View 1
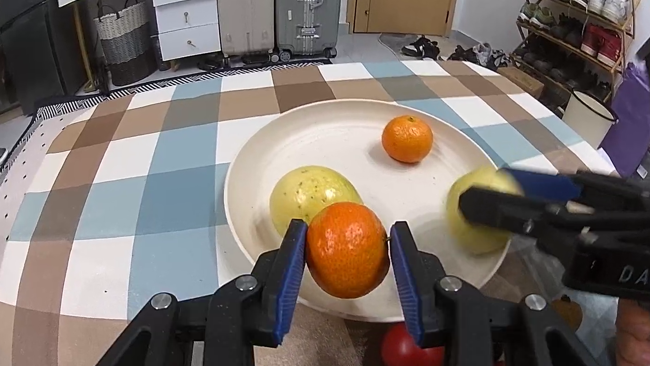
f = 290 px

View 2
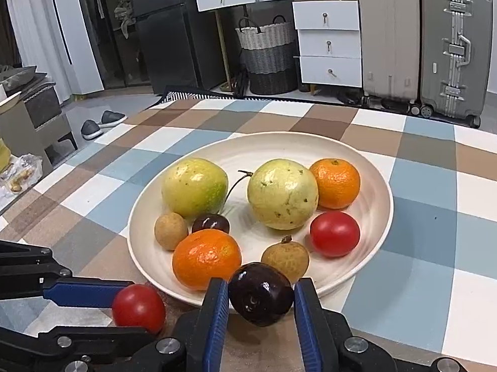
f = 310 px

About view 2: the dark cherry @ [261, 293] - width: 1.1 inches
